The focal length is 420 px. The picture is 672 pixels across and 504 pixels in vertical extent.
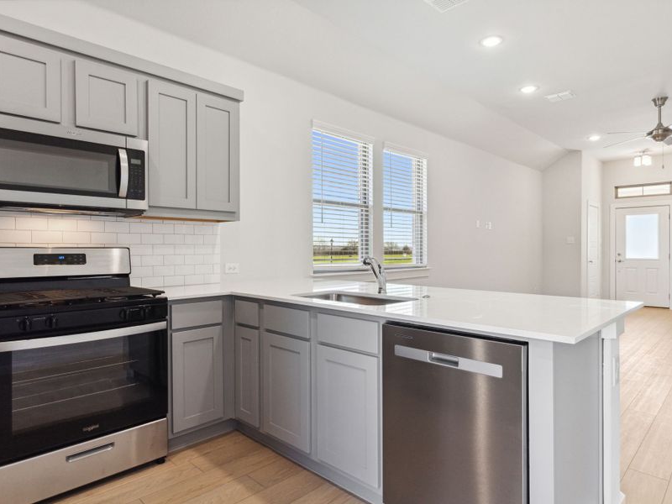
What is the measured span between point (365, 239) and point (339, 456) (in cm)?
286

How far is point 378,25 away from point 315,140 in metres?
1.22

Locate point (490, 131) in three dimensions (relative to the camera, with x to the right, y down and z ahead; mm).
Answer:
(2238, -1746, 6075)

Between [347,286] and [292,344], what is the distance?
79 centimetres

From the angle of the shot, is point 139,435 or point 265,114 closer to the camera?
point 139,435

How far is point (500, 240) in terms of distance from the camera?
7.04m

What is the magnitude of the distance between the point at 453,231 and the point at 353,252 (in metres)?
2.06

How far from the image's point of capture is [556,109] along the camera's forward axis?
542 cm

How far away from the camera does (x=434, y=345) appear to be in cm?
165

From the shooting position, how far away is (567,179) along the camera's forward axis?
798 cm

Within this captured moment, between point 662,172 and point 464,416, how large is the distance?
29.9ft

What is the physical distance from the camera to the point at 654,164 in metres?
8.20

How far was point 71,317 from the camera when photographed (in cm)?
206

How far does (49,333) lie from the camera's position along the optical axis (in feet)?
6.57

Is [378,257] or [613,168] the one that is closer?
[378,257]

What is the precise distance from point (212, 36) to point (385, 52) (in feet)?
4.93

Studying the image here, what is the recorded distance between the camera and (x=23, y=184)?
7.25 feet

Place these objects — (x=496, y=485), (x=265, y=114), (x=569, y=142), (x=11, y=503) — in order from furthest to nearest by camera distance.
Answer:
(x=569, y=142) → (x=265, y=114) → (x=11, y=503) → (x=496, y=485)

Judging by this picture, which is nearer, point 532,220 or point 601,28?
point 601,28

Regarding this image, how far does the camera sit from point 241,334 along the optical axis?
272 cm

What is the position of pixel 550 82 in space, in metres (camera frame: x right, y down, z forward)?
(2.33, -1.84, 4.53)

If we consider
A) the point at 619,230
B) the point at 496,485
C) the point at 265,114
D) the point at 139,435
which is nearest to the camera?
the point at 496,485

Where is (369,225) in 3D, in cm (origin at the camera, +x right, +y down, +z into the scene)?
(37, -29, 470)
